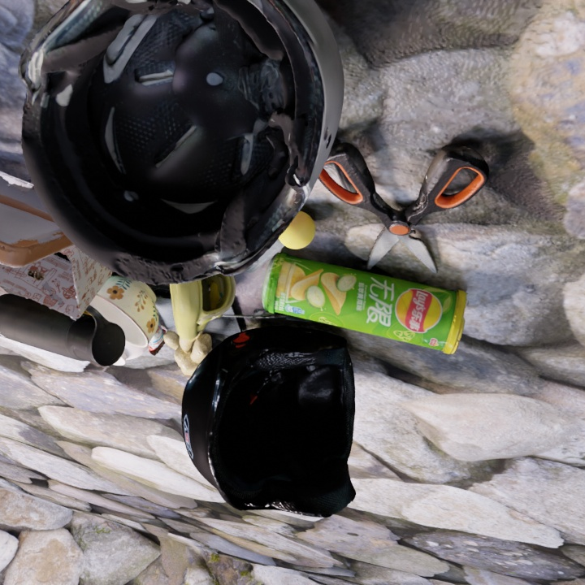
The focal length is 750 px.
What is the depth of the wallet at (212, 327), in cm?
104.6
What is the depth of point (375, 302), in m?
0.800
